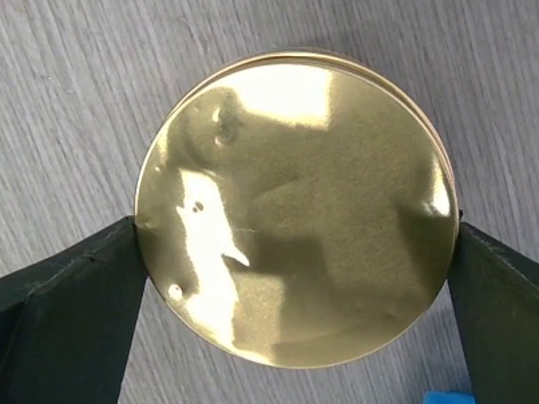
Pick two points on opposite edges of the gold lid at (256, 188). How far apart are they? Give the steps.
Actual size ≈ 8.0 cm
Endpoints: (157, 134), (439, 287)
Size in the image = √((439 − 157)² + (287 − 134)²) = 321 px
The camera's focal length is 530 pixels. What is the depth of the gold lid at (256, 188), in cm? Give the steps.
Distance from the camera = focal length × actual size / size in the image = 530 × 8.0 / 321 = 13.2 cm
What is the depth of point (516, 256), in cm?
11.4
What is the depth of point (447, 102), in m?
0.206
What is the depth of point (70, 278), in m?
0.099
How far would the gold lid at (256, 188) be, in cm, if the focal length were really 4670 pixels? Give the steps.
Distance from the camera = focal length × actual size / size in the image = 4670 × 8.0 / 321 = 116.4 cm
